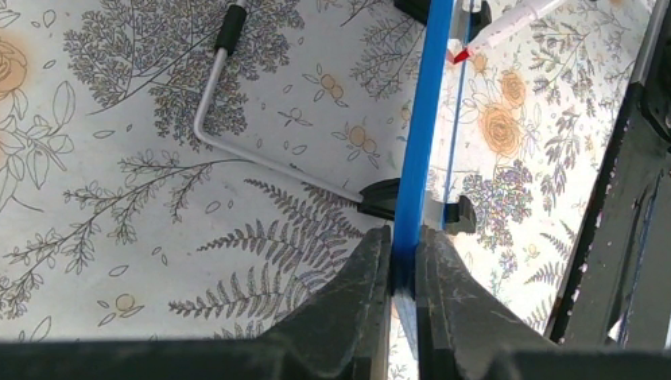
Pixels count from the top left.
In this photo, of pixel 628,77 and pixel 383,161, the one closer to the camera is pixel 383,161.
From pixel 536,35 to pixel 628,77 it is 14 centimetres.
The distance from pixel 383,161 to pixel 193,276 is 13 centimetres.
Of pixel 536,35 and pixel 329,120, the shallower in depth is pixel 329,120.
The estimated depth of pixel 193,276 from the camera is 29 centimetres.
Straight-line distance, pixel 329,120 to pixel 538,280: 20 centimetres.
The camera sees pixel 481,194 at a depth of 40 centimetres.
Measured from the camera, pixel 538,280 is 41 centimetres away.
